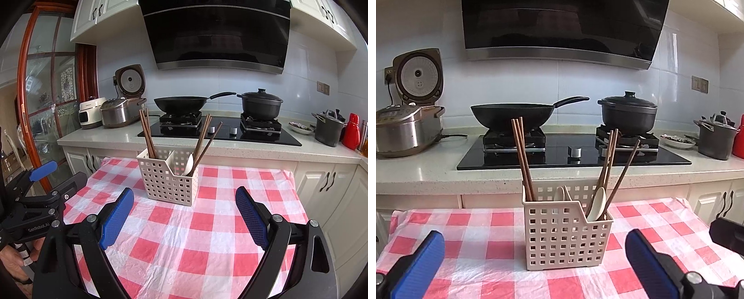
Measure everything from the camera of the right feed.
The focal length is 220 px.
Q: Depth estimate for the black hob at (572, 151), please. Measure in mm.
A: around 663 mm
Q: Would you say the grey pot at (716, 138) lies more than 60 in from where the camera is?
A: no
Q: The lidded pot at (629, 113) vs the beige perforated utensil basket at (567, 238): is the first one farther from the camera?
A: yes
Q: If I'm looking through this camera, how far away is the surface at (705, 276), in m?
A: around 0.314 m
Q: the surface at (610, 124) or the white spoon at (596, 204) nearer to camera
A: the white spoon at (596, 204)
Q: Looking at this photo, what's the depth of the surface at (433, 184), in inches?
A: around 19.0 in
